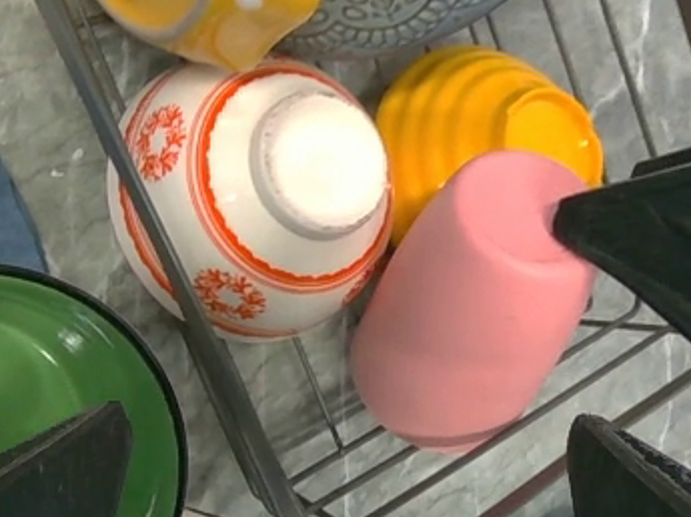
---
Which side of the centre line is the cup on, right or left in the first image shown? right
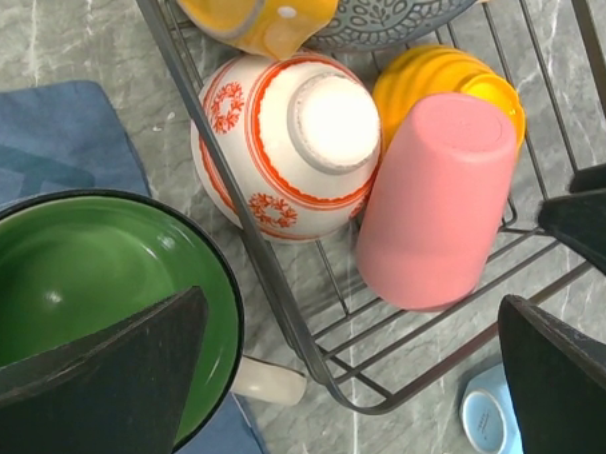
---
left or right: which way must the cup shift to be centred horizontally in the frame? left
